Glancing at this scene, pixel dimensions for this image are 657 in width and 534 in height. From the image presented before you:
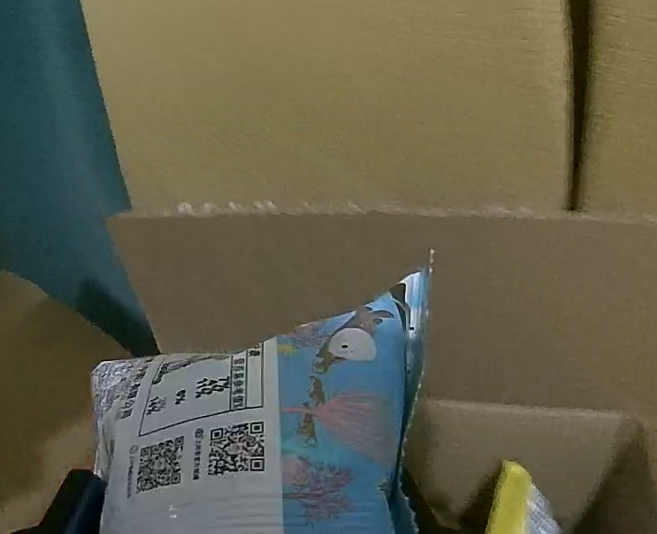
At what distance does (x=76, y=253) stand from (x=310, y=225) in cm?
17.4

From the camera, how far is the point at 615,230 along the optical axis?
19.8 cm

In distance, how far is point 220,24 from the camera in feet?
0.65

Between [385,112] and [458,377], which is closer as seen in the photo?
[385,112]

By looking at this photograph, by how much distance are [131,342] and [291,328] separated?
0.14 metres

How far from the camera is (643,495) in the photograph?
0.704ft

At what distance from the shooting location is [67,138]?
294 mm

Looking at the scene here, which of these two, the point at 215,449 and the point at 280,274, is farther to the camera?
the point at 280,274

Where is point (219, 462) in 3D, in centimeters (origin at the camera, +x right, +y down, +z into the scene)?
(-1.9, 3.5, 9.3)

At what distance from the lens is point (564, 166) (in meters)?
0.20

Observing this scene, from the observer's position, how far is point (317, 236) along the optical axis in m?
0.23

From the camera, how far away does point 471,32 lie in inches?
6.94

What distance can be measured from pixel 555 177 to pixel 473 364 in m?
0.10

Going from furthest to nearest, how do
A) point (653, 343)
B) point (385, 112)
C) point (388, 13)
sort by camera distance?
point (653, 343) > point (385, 112) > point (388, 13)

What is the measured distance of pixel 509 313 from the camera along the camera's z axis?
0.766 feet

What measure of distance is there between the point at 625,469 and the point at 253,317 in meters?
0.21

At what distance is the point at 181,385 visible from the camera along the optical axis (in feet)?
0.36

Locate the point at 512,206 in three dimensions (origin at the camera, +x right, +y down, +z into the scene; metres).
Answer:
(0.072, -0.025, 0.209)

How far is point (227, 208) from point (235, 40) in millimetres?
75

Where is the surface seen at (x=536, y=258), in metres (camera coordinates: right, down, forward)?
(0.085, -0.005, 0.215)

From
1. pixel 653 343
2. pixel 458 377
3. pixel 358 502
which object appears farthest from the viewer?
pixel 458 377

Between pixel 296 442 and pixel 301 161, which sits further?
pixel 301 161

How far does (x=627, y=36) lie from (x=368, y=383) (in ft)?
0.49
